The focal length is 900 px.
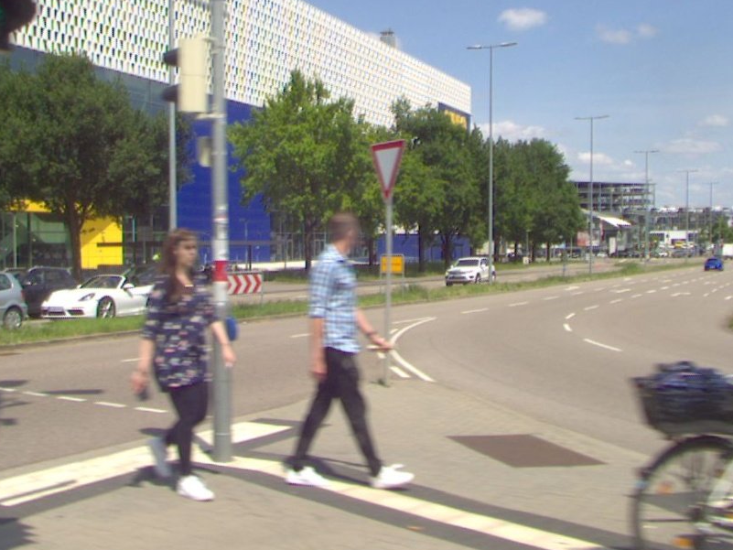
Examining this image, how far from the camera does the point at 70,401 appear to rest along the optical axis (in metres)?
10.2

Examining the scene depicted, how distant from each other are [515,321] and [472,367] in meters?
13.6

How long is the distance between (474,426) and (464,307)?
2572cm

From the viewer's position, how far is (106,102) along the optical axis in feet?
129

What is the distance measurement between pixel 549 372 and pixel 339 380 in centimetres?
901

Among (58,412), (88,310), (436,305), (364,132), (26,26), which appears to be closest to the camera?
(26,26)

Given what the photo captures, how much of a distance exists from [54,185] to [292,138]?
25.5 metres

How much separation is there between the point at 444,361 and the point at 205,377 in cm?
1015

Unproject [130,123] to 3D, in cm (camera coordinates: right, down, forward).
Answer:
(-1147, -709, 4270)

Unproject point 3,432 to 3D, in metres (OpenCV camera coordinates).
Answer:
(-3.39, 1.41, 8.13)

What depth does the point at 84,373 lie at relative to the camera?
12974mm

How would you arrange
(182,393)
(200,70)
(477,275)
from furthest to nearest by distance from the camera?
(477,275)
(200,70)
(182,393)

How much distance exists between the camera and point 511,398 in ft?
37.1

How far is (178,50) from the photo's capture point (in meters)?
6.81

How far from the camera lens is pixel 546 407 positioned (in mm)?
10654

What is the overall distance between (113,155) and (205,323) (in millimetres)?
40497

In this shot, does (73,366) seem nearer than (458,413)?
No

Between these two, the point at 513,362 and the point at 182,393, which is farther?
the point at 513,362

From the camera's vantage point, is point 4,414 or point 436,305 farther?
point 436,305

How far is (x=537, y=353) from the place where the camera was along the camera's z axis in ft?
58.4

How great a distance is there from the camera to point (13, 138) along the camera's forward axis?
35729 mm

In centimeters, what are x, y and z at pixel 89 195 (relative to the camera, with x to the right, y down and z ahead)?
(-1329, -368, 4204)

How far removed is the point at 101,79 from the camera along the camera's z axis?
44.6 meters
